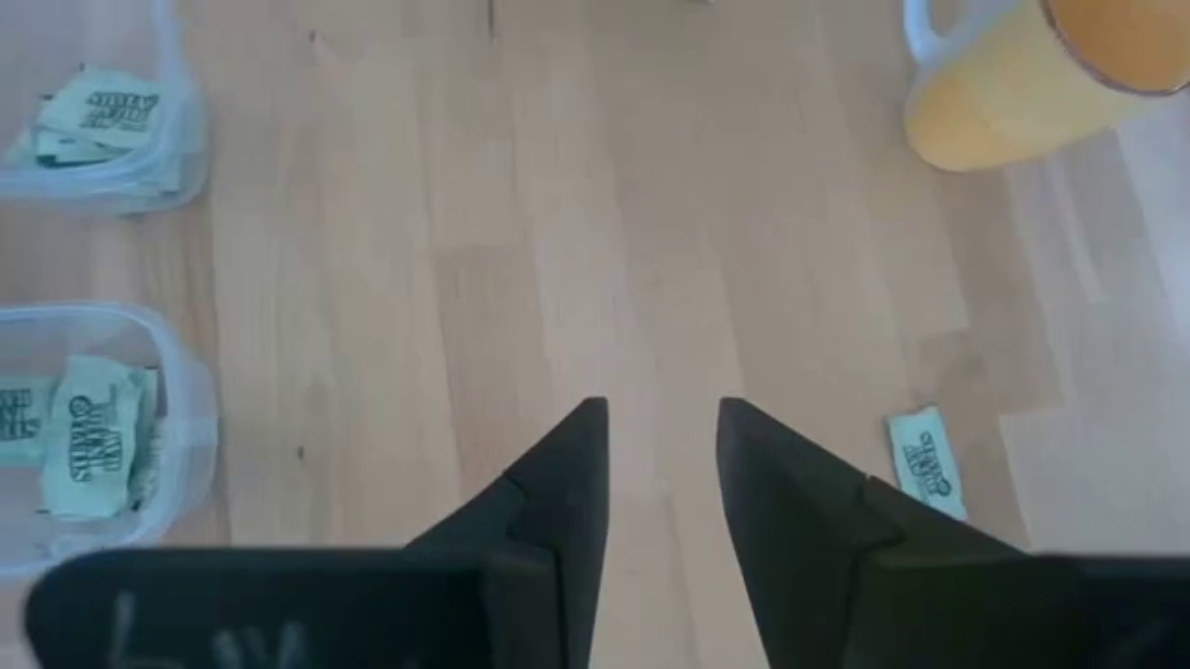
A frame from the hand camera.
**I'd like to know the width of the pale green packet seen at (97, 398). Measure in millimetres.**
31 millimetres

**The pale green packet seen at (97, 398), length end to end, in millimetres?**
60 millimetres

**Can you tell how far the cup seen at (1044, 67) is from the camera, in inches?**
10.1 inches

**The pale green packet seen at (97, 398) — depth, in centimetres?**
22.6 centimetres

